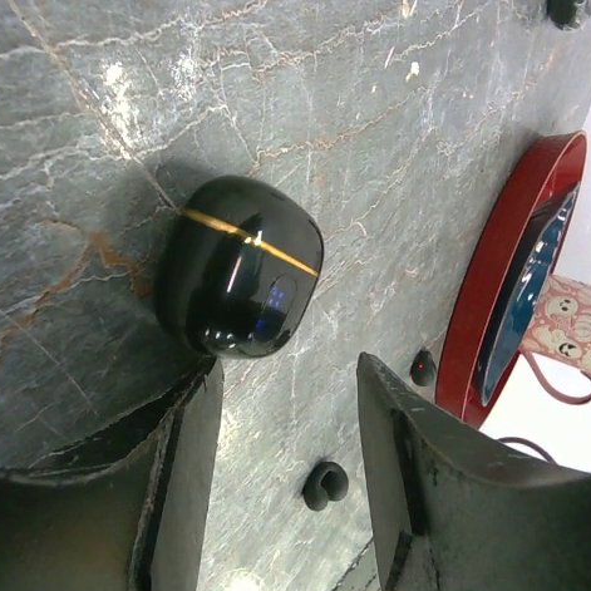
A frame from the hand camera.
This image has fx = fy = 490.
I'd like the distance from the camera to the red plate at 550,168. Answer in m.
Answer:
0.353 meters
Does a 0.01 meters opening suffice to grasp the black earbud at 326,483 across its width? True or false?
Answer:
false
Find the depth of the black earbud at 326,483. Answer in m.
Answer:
0.254 meters
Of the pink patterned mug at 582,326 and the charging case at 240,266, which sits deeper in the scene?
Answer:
the pink patterned mug
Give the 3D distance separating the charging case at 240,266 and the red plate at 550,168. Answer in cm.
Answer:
32.6 centimeters
